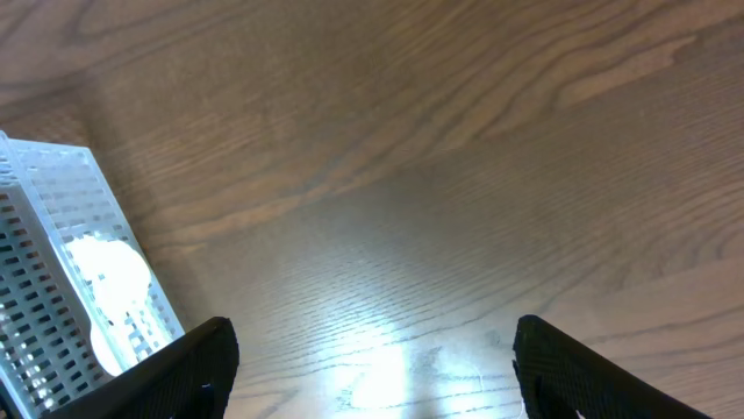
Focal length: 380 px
### how far forward along the gripper's axis is the white basket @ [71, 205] relative to the finger tips
Roughly is fine. Tell me briefly.
23 cm in the pointing direction.

### L/R offset to the white basket from the tips? Roughly is fine. Tell me briefly.
It's 27 cm to the left.

